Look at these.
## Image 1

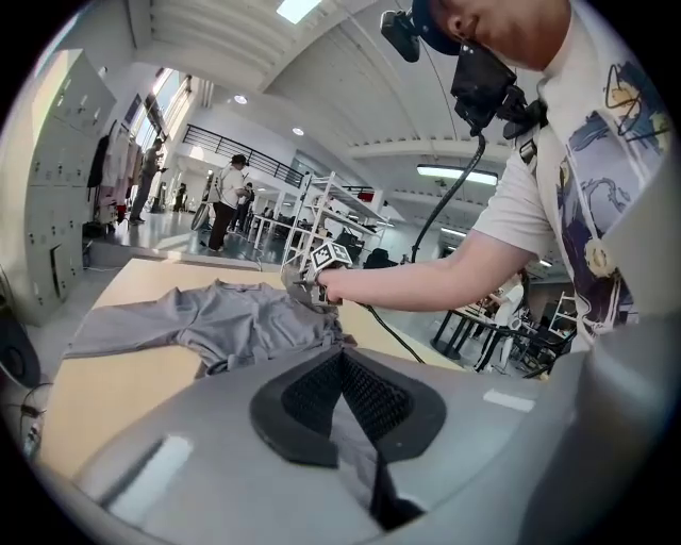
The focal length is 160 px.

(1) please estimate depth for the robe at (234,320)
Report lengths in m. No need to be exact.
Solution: About 0.4 meters
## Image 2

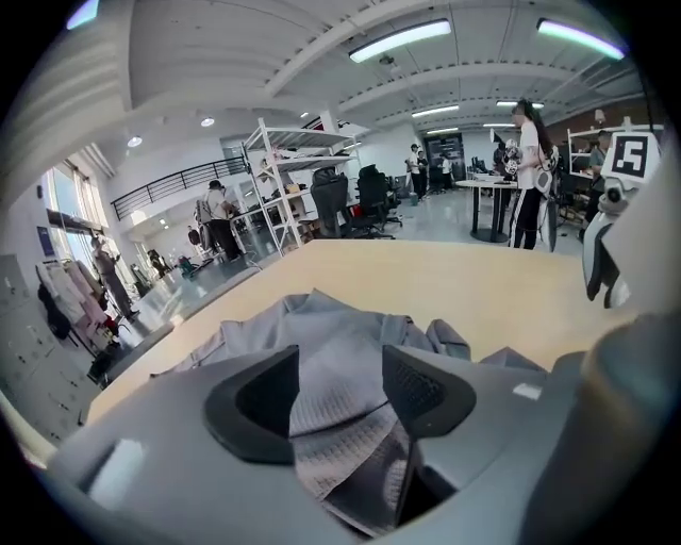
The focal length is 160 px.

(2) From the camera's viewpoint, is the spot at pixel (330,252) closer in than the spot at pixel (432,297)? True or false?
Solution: False
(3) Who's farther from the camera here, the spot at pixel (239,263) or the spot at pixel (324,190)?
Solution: The spot at pixel (239,263)
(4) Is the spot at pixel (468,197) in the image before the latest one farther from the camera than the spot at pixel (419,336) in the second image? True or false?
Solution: True
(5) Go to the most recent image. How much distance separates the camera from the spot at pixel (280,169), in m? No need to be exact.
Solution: About 2.0 meters
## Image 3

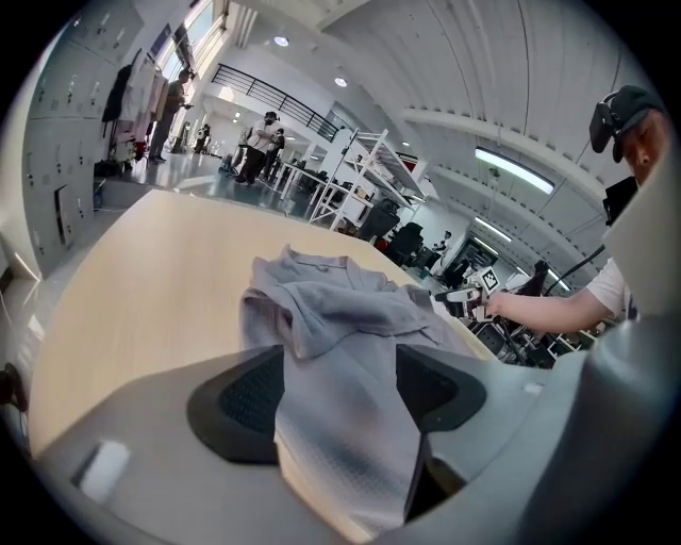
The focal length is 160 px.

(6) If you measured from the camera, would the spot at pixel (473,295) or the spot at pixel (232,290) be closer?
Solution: The spot at pixel (232,290)
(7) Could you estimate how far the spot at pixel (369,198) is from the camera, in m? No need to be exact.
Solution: About 2.4 meters
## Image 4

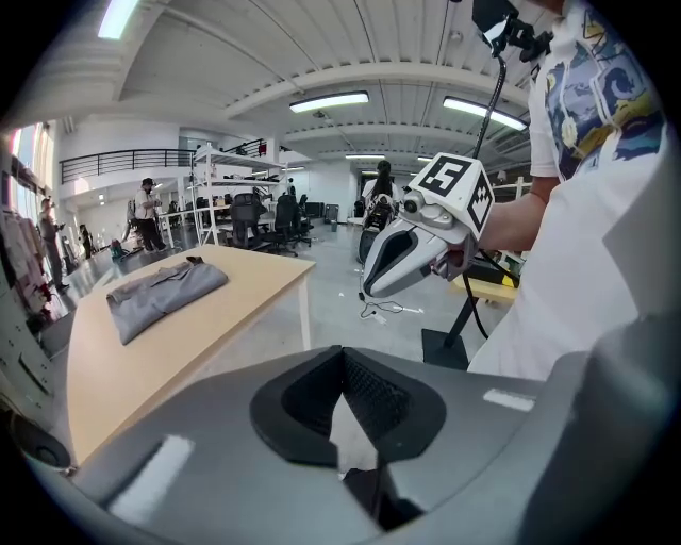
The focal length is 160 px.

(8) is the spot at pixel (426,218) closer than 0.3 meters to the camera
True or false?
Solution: True
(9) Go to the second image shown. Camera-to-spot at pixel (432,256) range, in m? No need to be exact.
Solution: About 0.3 meters
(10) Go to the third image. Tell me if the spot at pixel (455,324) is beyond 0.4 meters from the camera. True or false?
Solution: True
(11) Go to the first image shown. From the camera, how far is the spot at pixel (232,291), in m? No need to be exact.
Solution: About 0.5 meters
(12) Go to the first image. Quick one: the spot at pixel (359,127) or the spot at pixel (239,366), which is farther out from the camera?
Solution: The spot at pixel (359,127)
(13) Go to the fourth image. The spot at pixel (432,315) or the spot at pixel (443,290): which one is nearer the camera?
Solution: The spot at pixel (432,315)
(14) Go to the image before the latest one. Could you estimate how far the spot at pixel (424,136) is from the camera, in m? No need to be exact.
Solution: About 2.5 meters
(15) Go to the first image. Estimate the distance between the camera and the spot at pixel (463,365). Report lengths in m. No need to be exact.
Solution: About 1.8 meters
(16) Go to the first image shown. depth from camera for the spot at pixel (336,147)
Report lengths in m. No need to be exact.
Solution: About 2.6 meters
